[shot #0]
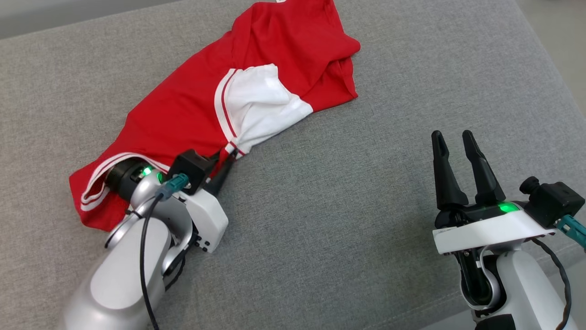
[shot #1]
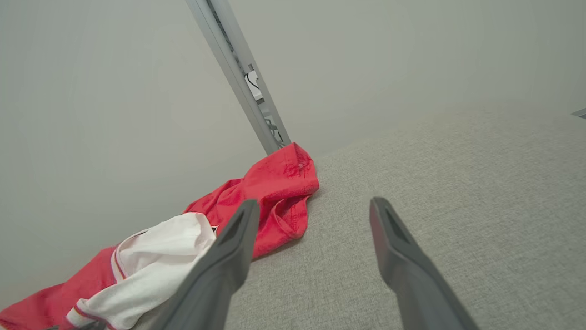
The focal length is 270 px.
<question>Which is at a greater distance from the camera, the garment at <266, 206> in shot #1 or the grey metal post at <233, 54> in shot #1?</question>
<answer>the grey metal post</answer>
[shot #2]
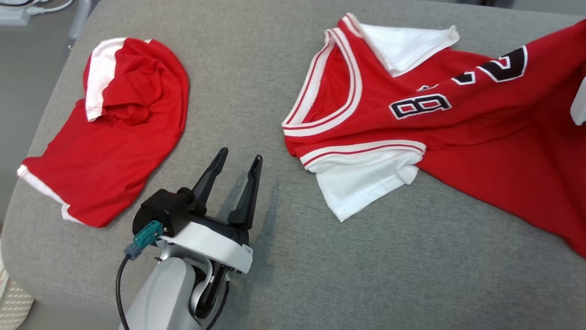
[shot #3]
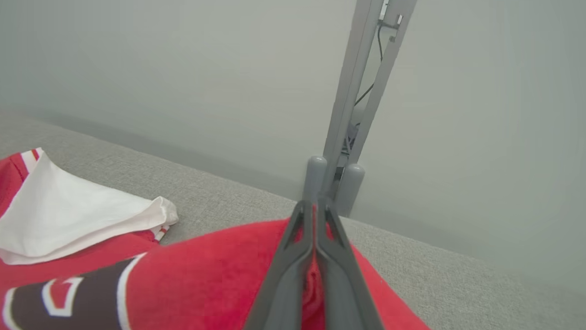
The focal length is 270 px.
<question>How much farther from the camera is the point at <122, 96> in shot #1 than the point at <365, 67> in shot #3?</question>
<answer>22.3 cm</answer>
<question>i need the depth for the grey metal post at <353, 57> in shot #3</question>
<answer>40.9 cm</answer>
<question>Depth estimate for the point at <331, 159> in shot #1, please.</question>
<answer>39.2 cm</answer>
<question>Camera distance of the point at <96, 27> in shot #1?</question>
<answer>58.3 cm</answer>
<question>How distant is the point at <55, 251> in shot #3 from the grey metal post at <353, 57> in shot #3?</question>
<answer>39.9 cm</answer>
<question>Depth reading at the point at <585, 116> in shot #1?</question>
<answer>68.7 cm</answer>
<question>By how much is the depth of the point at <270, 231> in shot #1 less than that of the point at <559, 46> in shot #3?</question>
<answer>5.6 cm</answer>
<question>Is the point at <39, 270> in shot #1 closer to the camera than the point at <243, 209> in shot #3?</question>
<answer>no</answer>
